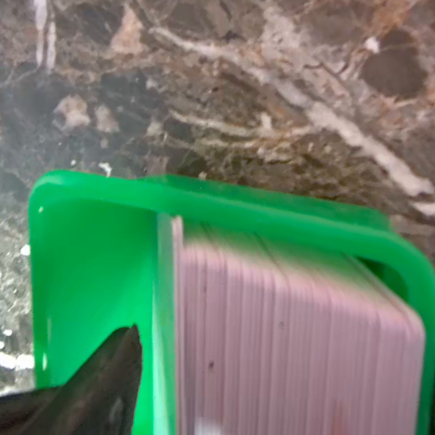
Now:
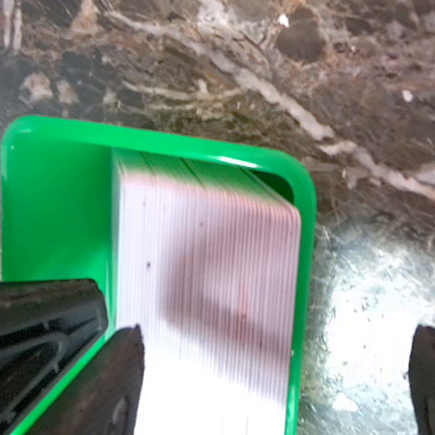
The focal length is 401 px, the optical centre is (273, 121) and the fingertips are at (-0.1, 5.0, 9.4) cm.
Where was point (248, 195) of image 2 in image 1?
[346, 289]
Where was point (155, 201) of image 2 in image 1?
[220, 289]
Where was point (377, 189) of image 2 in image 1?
out of view
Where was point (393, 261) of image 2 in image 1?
out of view
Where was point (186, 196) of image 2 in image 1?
[262, 286]
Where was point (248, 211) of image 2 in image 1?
[346, 313]
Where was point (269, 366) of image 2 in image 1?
out of view
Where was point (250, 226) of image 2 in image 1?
[350, 332]
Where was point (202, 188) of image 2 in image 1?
[282, 277]
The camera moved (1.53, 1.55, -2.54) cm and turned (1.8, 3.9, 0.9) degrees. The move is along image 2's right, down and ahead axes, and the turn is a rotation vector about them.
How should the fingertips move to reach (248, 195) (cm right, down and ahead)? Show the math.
Same point in image 1: (346, 289)
Lens distortion: small
Without the rotation = (346, 289) rotated by (-1.8, -3.9, -0.9) degrees = (322, 301)
Parallax in y = 301 - 195 = 106 px
Pixels from centre = 301 - 121 = 180 px
Depth = (focal length * move down - pixels from centre * move ahead) / parallax = (401 * 1.55 - 180 * (-2.54)) / 106 = (621.55 - (-457.2)) / 106 = 1078.75 / 106 = 10.2 cm
Right of the camera = (x - centre x) * depth / focal length = (248 - 273) * 10.2 / 401 = -0.6 cm
Down from the camera = (y - centre y) * depth / focal length = (195 - 121) * 10.2 / 401 = 1.9 cm
Offset = (right, down, depth) - fingertips = (-0.6, 1.9, 10.2) - (-0.1, 5.0, 9.4) = (-0.5, -3.1, 0.8) cm
Between the fingers? no
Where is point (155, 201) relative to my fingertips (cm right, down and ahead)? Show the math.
Same point in image 1: (220, 289)
Lens distortion: small
Without the rotation = (220, 289) rotated by (-1.8, -3.9, -0.9) degrees = (194, 307)
Parallax in y = 307 - 201 = 106 px
Pixels from centre = 307 - 121 = 186 px
Depth = (focal length * move down - pixels from centre * move ahead) / parallax = (401 * 1.55 - 186 * (-2.54)) / 106 = (621.55 - (-472.44)) / 106 = 1093.99 / 106 = 10.3 cm
Right of the camera ~ -3.0 cm
Down from the camera ~ 1.9 cm
Offset = (right, down, depth) - fingertips = (-3.0, 1.9, 10.3) - (-0.1, 5.0, 9.4) = (-2.9, -3.1, 0.9) cm
Between the fingers? no
